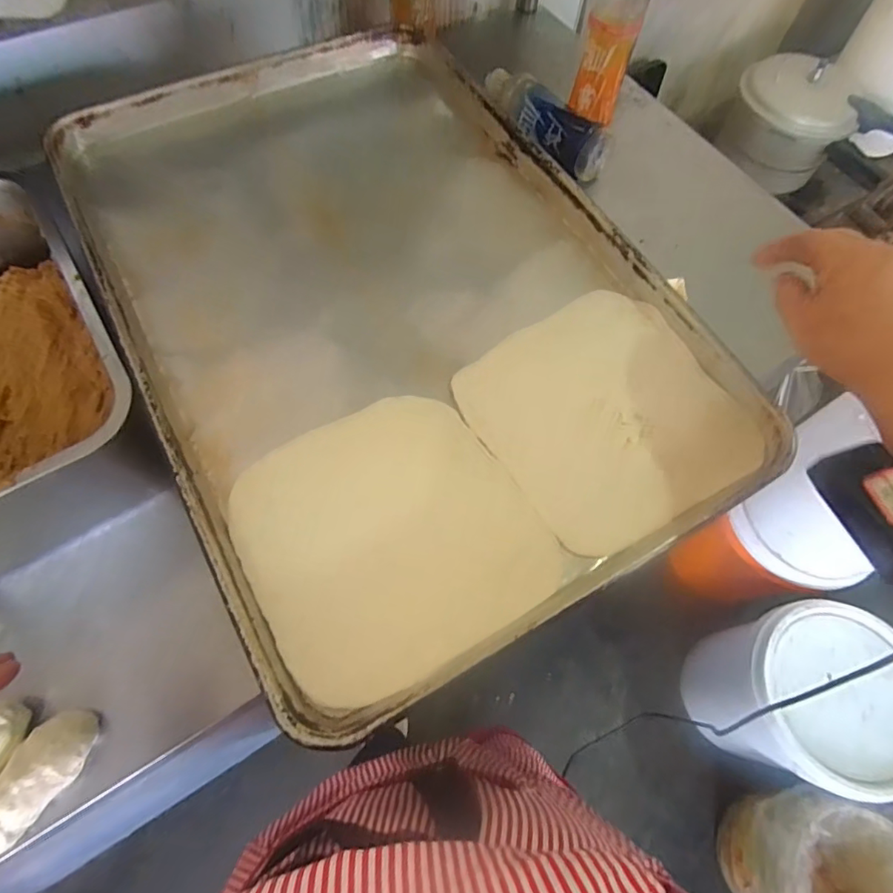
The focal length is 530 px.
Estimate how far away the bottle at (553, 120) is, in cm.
77.4
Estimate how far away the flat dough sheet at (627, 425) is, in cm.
40.9
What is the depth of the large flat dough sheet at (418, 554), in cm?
36.2
